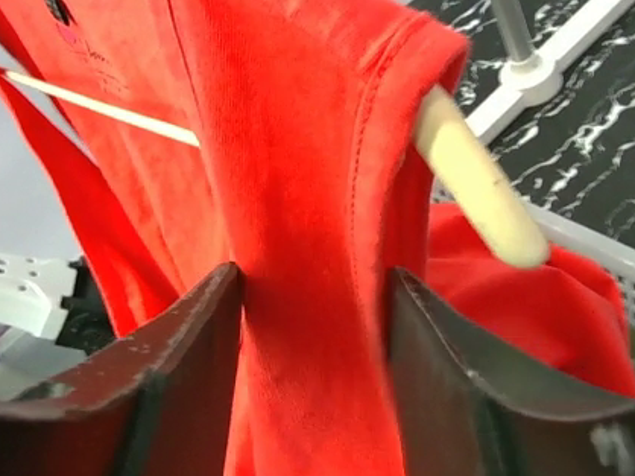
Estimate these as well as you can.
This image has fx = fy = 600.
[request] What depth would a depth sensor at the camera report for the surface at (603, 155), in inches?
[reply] Maybe 21 inches.
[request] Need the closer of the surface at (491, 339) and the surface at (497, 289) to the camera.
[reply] Closer: the surface at (491, 339)
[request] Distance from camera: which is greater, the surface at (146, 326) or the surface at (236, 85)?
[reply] The surface at (236, 85), I'd say.
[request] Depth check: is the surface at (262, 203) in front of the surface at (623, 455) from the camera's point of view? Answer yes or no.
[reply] no
